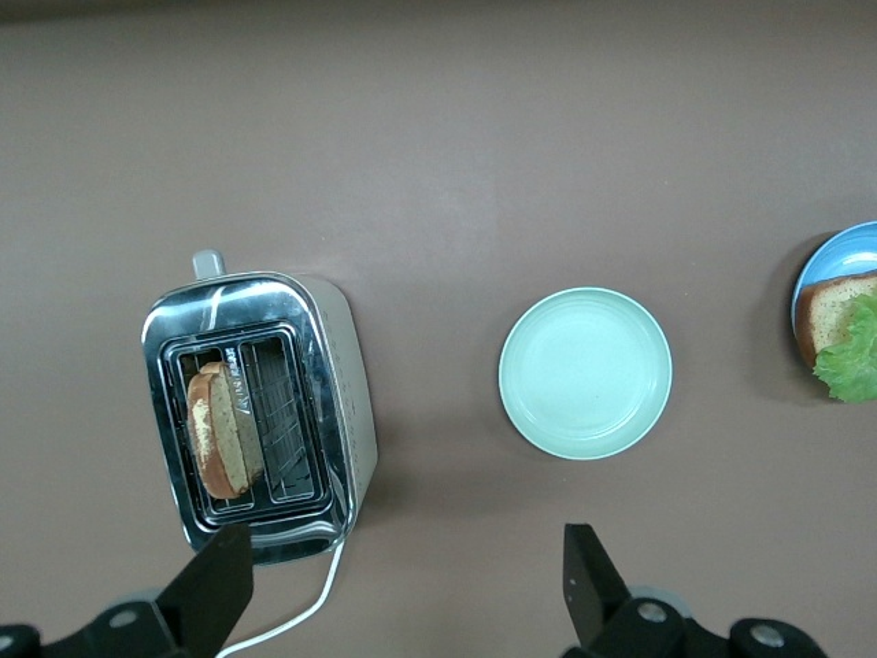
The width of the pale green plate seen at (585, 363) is 19.8 centimetres.
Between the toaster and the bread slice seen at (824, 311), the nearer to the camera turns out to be the toaster.
